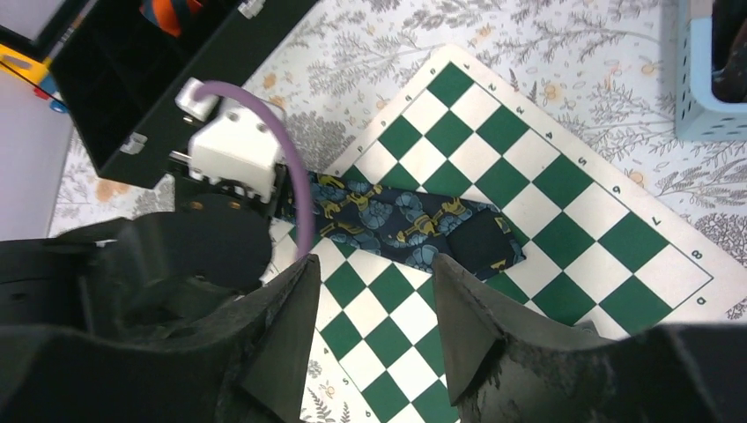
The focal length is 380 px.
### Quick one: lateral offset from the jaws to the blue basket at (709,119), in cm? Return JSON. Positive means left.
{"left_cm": -22.6}

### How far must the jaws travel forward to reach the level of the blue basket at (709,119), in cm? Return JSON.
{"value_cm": 13.3}

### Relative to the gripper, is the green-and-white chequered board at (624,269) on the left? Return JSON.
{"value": false}

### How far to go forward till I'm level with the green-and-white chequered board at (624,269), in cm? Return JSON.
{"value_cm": 8.4}

